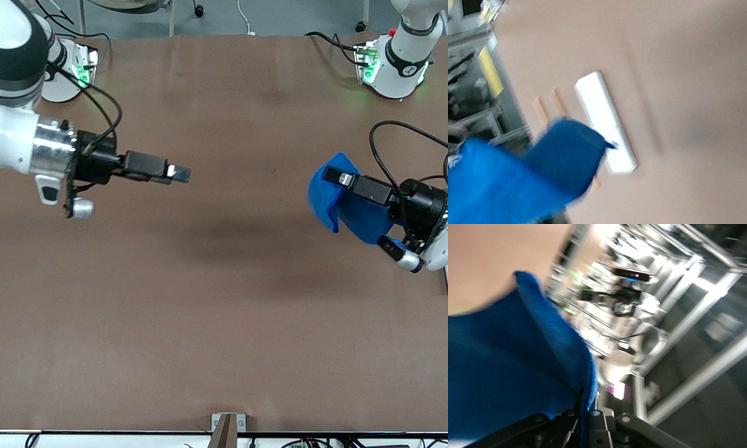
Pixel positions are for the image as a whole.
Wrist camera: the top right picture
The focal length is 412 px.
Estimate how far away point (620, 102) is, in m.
0.924
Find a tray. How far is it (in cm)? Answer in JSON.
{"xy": [605, 121], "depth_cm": 99.9}
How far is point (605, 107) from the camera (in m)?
0.974
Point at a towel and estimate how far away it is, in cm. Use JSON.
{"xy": [504, 199], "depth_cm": 40.7}
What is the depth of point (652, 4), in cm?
71.1
